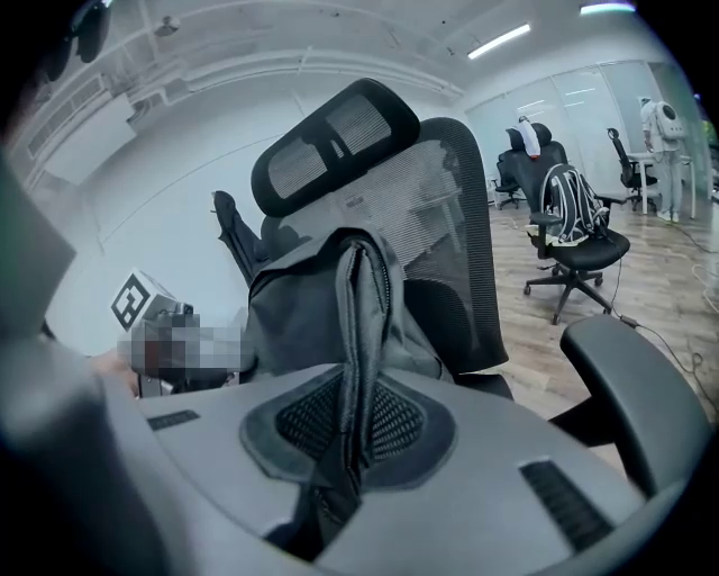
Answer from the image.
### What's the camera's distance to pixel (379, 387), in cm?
8.8 centimeters.

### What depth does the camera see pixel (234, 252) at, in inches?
Roughly 44.2 inches.

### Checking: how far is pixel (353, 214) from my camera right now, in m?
Its depth is about 0.337 meters.

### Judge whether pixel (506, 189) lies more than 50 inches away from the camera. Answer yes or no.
Yes.

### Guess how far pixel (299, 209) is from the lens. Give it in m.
That's 0.371 meters.

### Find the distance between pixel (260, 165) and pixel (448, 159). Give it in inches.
About 15.1 inches apart.

